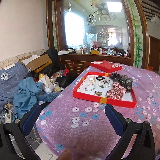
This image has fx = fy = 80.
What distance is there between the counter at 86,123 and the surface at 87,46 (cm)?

About 104.2 cm.

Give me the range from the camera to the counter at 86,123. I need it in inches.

I'd estimate 7.6 in.

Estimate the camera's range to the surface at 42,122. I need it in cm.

Around 18.9 cm.

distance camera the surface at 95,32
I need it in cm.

About 105.1 cm from the camera.

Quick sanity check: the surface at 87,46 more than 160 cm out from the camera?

no

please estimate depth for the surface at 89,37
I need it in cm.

114.4 cm or so.

